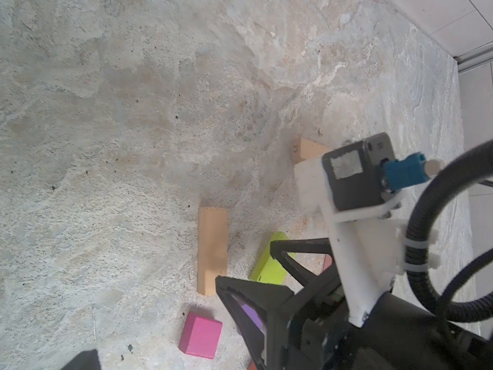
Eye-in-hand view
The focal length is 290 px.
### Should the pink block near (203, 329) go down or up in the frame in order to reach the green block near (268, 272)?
Up

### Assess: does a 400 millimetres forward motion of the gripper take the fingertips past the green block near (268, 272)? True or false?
True

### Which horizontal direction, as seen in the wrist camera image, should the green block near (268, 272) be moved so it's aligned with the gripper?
Left

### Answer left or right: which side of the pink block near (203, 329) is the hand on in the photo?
Right

